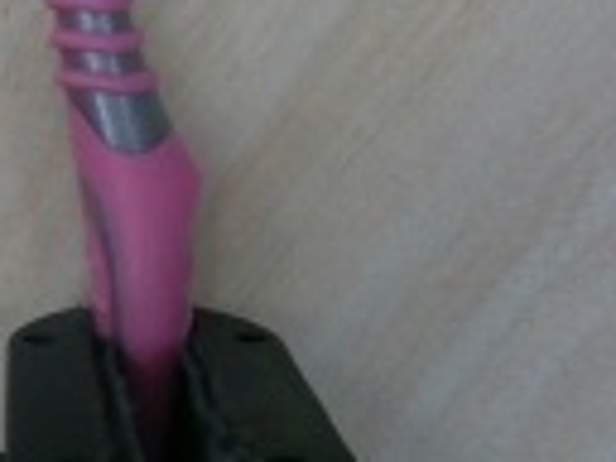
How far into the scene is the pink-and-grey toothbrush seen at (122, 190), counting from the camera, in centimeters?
8.5 cm or so.
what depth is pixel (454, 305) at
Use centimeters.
11.4 cm or so.
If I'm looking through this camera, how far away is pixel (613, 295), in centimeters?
Around 11.6 cm.
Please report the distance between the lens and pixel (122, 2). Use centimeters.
9.8 cm or so.
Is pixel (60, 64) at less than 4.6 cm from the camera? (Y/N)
N
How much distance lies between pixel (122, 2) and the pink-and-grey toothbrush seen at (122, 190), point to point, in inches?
~0.9 in
